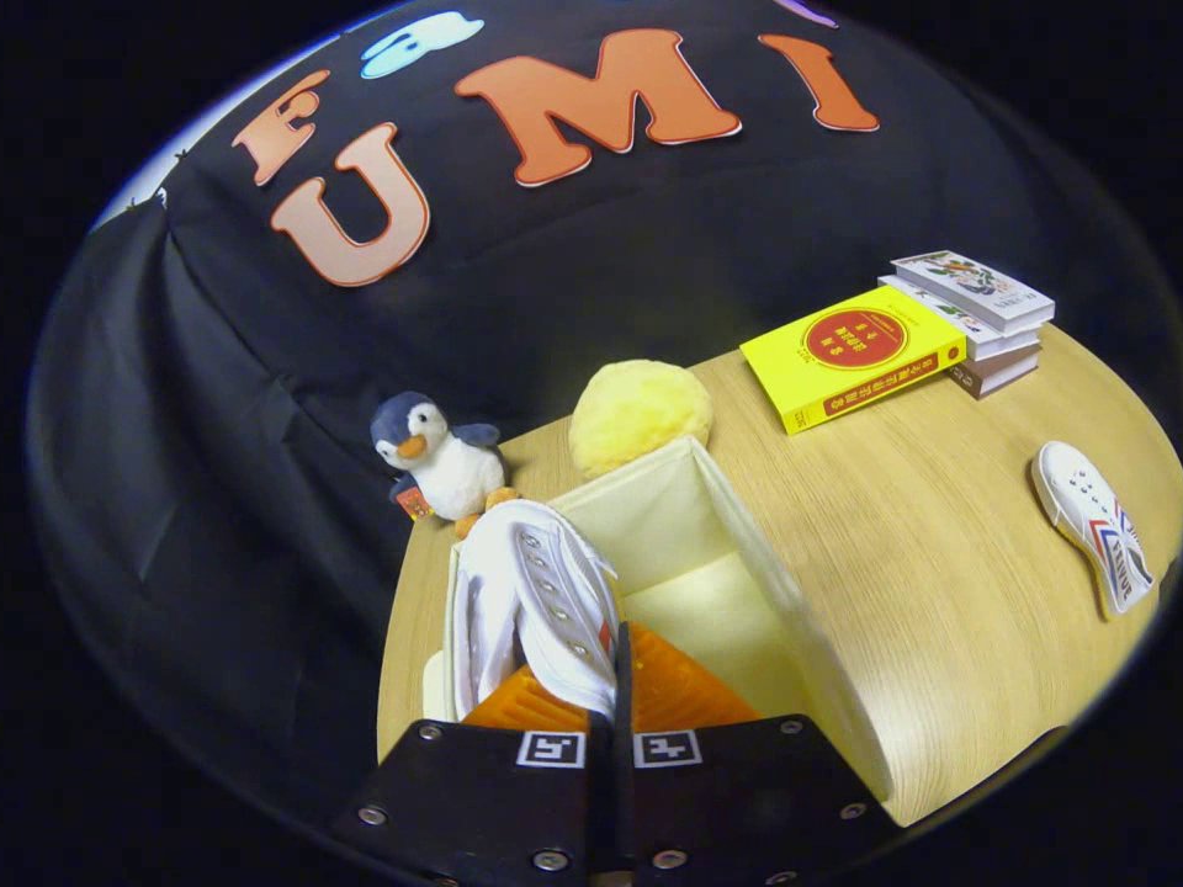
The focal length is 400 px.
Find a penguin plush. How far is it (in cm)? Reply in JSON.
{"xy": [440, 463], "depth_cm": 49.2}
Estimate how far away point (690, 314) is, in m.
0.62
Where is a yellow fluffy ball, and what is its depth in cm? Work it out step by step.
Pixel: (637, 413)
Endpoints: (568, 431), (706, 389)
Apparent span = √((706 − 568)² + (431 − 389)²) = 144 px
Actual span ≈ 15.8 cm
Distance from the camera = focal length × actual span ÷ apparent span = 400 × 15.8 ÷ 144 = 43.9 cm
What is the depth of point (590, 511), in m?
0.27
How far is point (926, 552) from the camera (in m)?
0.26
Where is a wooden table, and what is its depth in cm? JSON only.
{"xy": [916, 518], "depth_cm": 28.8}
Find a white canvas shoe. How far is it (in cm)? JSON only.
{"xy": [539, 593], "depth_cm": 12.7}
